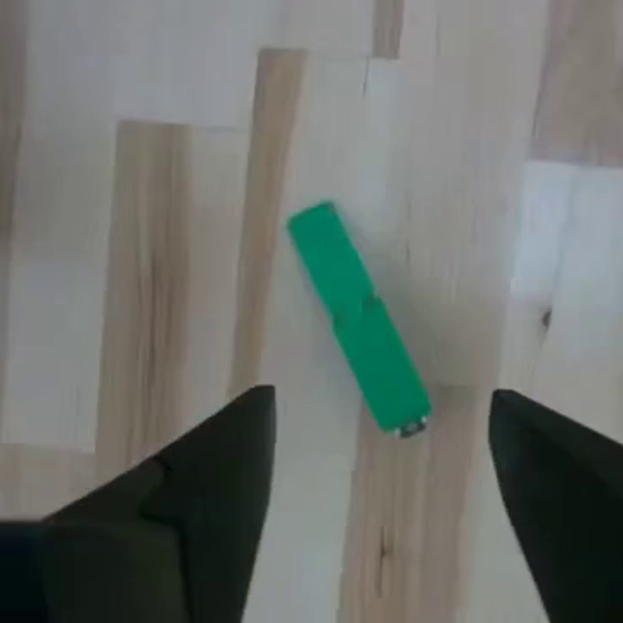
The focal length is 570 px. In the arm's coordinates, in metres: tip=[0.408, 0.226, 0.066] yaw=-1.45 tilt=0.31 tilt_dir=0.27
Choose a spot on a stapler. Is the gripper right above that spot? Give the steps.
Stapler: pixel (359, 340)
Where the gripper would land: (377, 366)
Gap right in the image ≈ -0.005 m
Gap up in the image ≈ 0.008 m
Image right, in the arm's axes = (cos(yaw), sin(yaw)) = (cos(-1.45), sin(-1.45)) = (0.121, -0.993)
Image up, in the arm's axes = (-sin(yaw), cos(yaw)) = (0.993, 0.121)
Move = gap right * image right + gap up * image up = -0.005 * (0.121, -0.993) + 0.008 * (0.993, 0.121) = (0.007, 0.006) m
Target = tip + move = (0.408, 0.226) + (0.007, 0.006) = (0.415, 0.232) m
Length of the move = sqrt(0.007^2 + 0.006^2) = 0.009 m
Lined up (within 0.02 m)? 0.009 < 0.02, so yes
